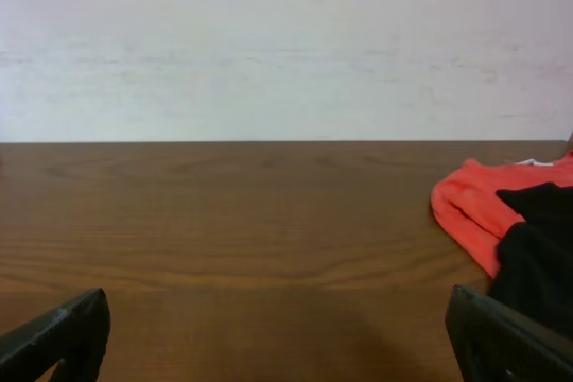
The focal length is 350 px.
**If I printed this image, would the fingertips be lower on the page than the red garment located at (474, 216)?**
Yep.

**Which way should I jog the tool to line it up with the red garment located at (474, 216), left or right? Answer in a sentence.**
Aligning the TCP with the red garment located at (474, 216) requires a shift to the right.

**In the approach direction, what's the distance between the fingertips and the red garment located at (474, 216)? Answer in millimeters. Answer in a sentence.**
The along-axis distance from the fingertips to the red garment located at (474, 216) works out to 285 mm.

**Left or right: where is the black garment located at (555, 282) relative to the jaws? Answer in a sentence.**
Relative to the end effector, the black garment located at (555, 282) falls on the right.

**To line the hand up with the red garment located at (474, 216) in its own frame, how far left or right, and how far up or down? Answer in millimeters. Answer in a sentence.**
In the gripper frame, pointing the fingers straight at the red garment located at (474, 216) calls for a shift of 235 mm to the right and 126 mm down.

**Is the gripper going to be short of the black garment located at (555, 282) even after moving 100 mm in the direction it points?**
Yep.

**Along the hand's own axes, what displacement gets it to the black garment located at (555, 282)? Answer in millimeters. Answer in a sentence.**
The TCP reaches the black garment located at (555, 282) after a tool-frame translation of 255 mm to the right, 135 mm down and 178 mm forward.

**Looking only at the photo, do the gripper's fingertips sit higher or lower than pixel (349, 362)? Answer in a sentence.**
In the photo, the gripper's fingertips appear higher than pixel (349, 362).

